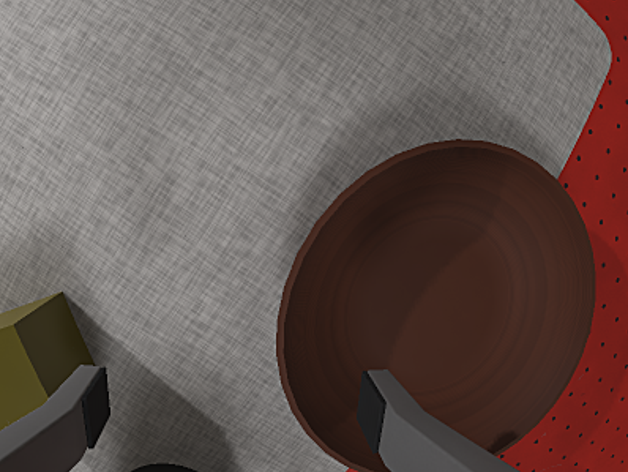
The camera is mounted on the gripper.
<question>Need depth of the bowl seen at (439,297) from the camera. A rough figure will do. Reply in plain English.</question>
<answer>Close to 22 cm.</answer>
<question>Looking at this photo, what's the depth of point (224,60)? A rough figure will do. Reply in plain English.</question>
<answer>It's about 19 cm away.</answer>
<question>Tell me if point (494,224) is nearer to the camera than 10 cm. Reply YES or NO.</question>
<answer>NO.</answer>
